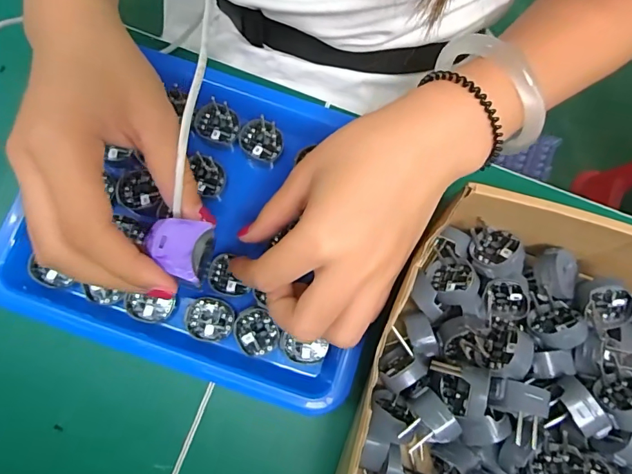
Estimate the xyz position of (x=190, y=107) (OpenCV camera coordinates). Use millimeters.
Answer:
(-54, -56, 189)

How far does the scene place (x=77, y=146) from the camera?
0.17m

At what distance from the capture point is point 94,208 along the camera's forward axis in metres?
0.17

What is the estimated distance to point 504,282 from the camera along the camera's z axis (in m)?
0.26

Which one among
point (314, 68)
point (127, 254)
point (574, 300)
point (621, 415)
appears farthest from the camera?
point (314, 68)

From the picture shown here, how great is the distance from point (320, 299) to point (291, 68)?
18.2 centimetres

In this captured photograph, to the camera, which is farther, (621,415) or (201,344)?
(201,344)

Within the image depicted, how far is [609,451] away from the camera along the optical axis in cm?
22.5

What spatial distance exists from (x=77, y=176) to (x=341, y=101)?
20.7 centimetres

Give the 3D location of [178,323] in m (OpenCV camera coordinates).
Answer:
(-0.083, 0.052, 0.270)

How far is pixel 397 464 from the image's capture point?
240mm

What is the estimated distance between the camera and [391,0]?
0.25m

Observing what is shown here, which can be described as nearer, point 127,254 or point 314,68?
point 127,254

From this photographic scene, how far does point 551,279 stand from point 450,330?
6.4 cm

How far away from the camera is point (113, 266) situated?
17.4cm

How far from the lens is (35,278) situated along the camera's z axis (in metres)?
0.26

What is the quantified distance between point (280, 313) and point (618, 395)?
6.95 inches

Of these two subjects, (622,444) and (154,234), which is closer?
(154,234)

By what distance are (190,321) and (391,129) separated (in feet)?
0.52

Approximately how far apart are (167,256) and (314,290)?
6.7cm

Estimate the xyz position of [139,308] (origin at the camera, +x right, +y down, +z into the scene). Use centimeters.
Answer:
(-10.5, 4.2, 26.5)

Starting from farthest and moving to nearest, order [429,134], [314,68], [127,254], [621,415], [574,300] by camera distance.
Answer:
[314,68] → [574,300] → [621,415] → [429,134] → [127,254]

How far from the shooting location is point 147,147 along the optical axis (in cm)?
19.8
